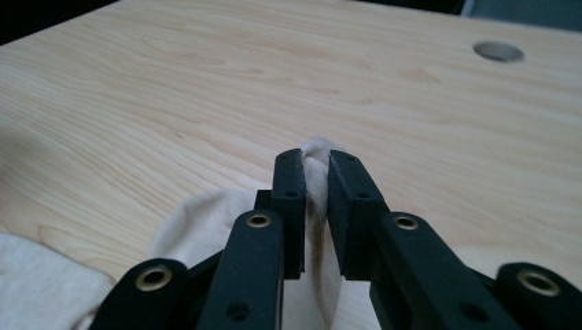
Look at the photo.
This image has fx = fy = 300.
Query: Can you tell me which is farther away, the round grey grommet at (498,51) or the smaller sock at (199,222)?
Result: round grey grommet
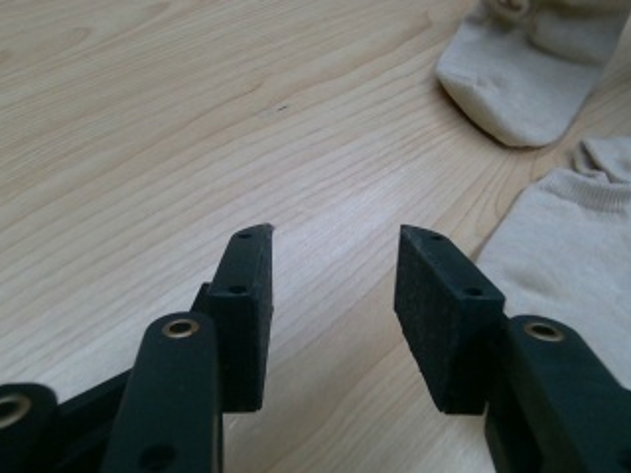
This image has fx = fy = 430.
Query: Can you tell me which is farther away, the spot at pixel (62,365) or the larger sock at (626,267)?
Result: larger sock at (626,267)
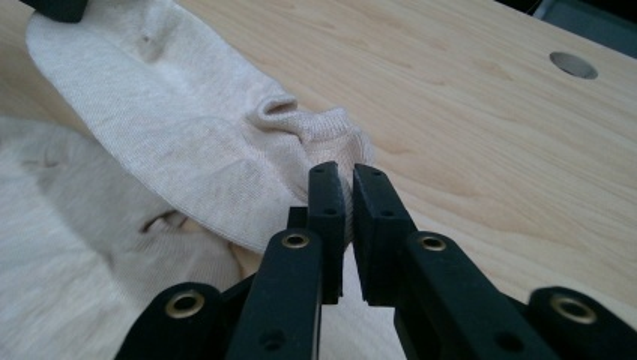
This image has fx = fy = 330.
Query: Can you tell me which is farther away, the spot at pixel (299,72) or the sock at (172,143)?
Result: spot at pixel (299,72)
